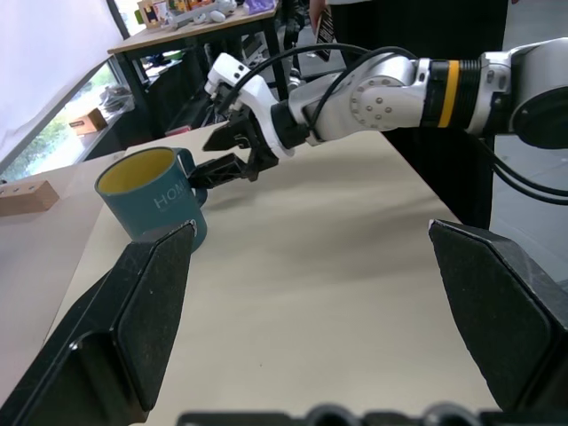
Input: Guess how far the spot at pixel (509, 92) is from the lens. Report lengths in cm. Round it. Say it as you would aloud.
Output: Twenty-seven centimetres.
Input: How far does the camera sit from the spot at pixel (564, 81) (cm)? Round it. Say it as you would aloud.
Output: Twenty-four centimetres.
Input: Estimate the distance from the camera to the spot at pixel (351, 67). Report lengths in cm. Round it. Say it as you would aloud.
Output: Thirty-one centimetres.
